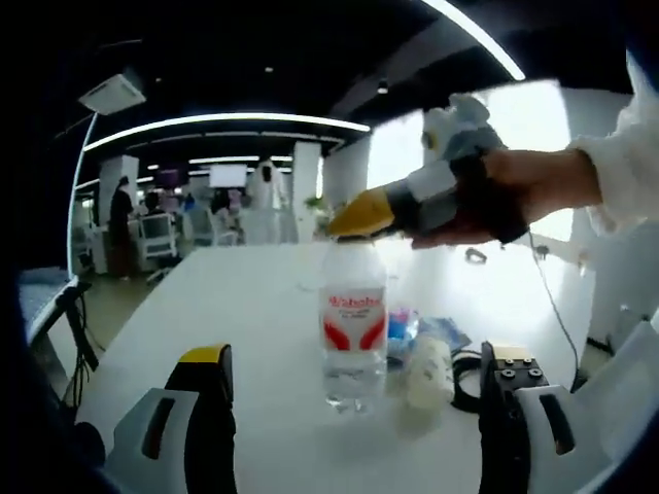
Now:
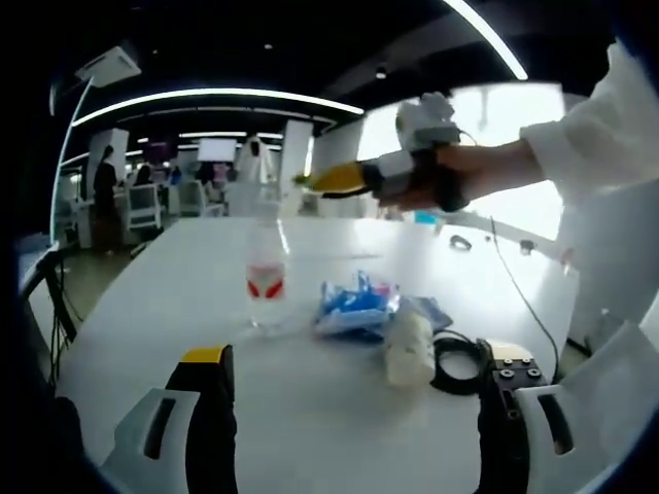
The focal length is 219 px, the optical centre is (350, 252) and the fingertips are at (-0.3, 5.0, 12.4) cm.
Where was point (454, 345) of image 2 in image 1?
[472, 363]
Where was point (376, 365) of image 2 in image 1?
[396, 391]
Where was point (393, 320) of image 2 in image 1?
[412, 347]
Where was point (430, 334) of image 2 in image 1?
[449, 358]
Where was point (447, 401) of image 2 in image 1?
[465, 420]
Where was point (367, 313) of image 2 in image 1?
[387, 340]
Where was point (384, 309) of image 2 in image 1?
[403, 336]
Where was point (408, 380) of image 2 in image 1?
[428, 403]
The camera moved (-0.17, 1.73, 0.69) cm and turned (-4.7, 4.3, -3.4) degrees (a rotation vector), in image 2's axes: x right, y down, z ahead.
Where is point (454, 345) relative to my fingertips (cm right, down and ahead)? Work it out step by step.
Same point in image 1: (472, 363)
Lens distortion: too large to triangulate
Depth by eye ≈ 28.2 cm
Right of the camera ≈ 15.7 cm
Down from the camera ≈ 13.9 cm
From the fingertips = (right, down, depth) - fingertips = (15.7, 13.9, 28.2) - (-0.3, 5.0, 12.4) = (16.0, 8.9, 15.8) cm
Between the fingers? no
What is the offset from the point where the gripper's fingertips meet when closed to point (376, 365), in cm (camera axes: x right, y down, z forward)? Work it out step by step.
Same point in image 1: (396, 391)
Lens distortion: too large to triangulate
Depth by eye ≈ 25.1 cm
Right of the camera ≈ 3.3 cm
Down from the camera ≈ 14.4 cm
From the fingertips = (right, down, depth) - fingertips = (3.3, 14.4, 25.1) - (-0.3, 5.0, 12.4) = (3.6, 9.4, 12.7) cm
Between the fingers? no
